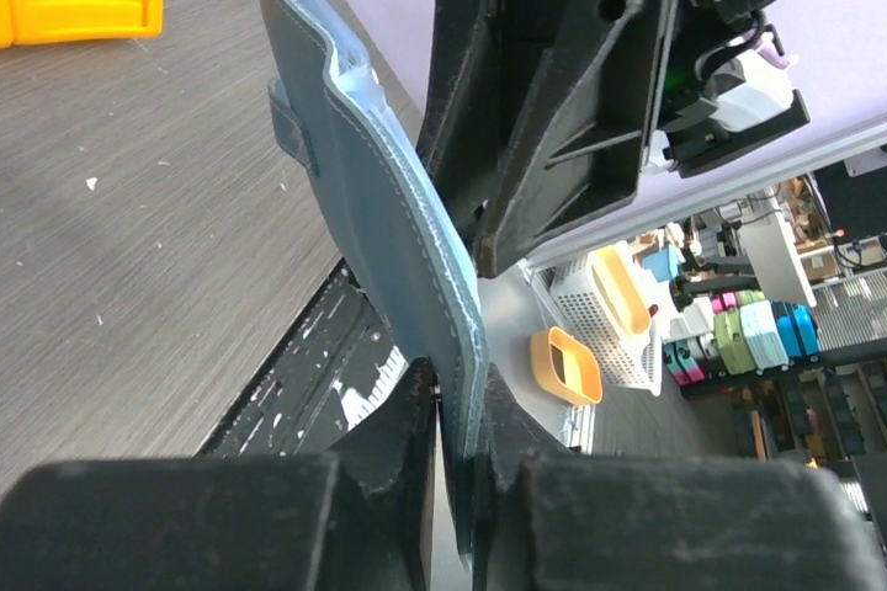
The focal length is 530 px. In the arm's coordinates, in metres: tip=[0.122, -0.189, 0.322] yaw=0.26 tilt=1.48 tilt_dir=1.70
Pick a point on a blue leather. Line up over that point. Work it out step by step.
Blue leather: at (336, 126)
Going straight down, the gripper lands at: (34, 494)
Gap right in the picture: about -0.057 m (measured parallel to the ground, though from here the point appears right of the landing spot)
Gap up in the picture: about 0.037 m
Picture right, in the arm's axes = (cos(yaw), sin(yaw)) = (cos(0.26), sin(0.26)) = (0.966, 0.257)
Picture up, in the arm's axes = (-sin(yaw), cos(yaw)) = (-0.257, 0.966)
Move = gap right * picture right + gap up * picture up = -0.057 * (0.966, 0.257) + 0.037 * (-0.257, 0.966) = (-0.065, 0.021) m
Target = tip + move = (0.122, -0.189) + (-0.065, 0.021) = (0.057, -0.168) m
Length of the move = sqrt((-0.065)^2 + 0.021^2) = 0.068 m
Lined up before the move (within 0.02 m)? 0.068 >= 0.02, so no
